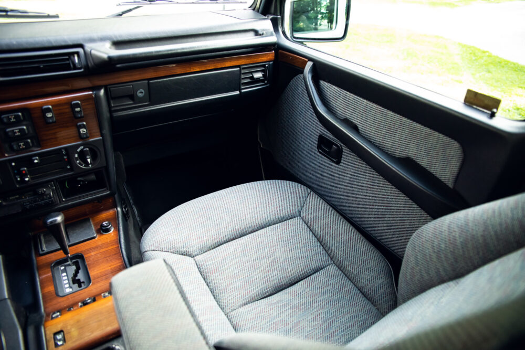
Q: How long is it, the seat cushion? A rough figure will do.
A: 51cm.
Q: The door panel near (x=342, y=177) is how far from the gear shift lever near (x=58, y=231)? A rough figure will do.
A: 63cm.
Q: camera to the door panel near (x=342, y=177) distance pls
A rough figure will do.
A: 106cm.
Q: Could you tell me how far apart the seat cushion near (x=273, y=264) and the interior door handle near (x=388, y=163) really are? A rough figure will do.
A: 31cm.
